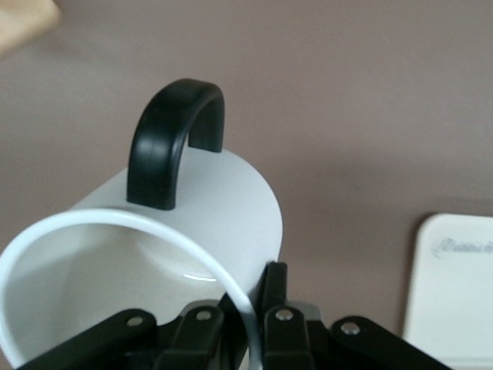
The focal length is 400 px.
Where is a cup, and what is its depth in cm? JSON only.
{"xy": [192, 234], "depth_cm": 12.7}
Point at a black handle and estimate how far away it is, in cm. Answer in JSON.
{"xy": [190, 106], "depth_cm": 13.8}
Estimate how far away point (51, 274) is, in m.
0.159
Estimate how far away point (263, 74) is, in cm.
47.3
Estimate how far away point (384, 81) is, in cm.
49.5
